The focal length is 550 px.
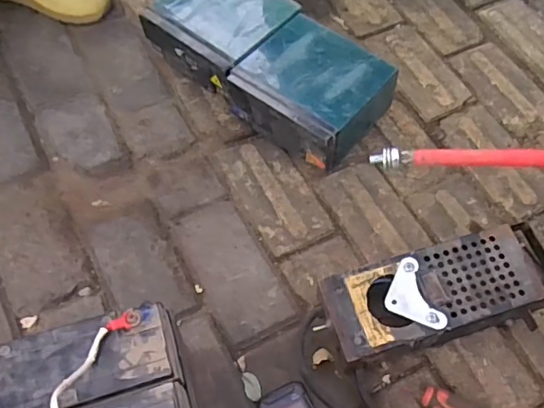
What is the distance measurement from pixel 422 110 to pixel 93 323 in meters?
0.563

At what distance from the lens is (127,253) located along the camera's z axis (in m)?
0.707

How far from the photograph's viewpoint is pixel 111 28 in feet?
3.019

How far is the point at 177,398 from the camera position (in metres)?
0.461

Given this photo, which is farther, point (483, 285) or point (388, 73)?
point (388, 73)

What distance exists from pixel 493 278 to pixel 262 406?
0.987ft

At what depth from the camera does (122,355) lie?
1.542 ft

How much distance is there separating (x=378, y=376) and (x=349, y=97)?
36.2 centimetres

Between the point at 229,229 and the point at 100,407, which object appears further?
the point at 229,229

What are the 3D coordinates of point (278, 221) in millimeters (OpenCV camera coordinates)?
(9, 24, 732)

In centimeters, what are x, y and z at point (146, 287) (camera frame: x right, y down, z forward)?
(-15.2, 10.3, 68.5)

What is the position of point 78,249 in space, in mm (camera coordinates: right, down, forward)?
(-240, 58, 712)

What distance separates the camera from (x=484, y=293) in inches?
23.89

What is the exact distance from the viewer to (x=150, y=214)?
738mm

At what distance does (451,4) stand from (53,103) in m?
0.649

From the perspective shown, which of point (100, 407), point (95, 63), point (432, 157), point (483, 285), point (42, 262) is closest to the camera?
point (432, 157)

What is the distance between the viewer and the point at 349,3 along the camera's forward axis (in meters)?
0.938

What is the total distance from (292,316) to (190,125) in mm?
330

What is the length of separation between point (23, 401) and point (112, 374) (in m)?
0.071

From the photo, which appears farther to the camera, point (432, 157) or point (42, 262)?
point (42, 262)

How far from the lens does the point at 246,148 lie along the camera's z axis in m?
0.791

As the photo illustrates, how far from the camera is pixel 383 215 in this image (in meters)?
0.727

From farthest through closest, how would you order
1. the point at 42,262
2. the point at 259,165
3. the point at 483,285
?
1. the point at 259,165
2. the point at 42,262
3. the point at 483,285
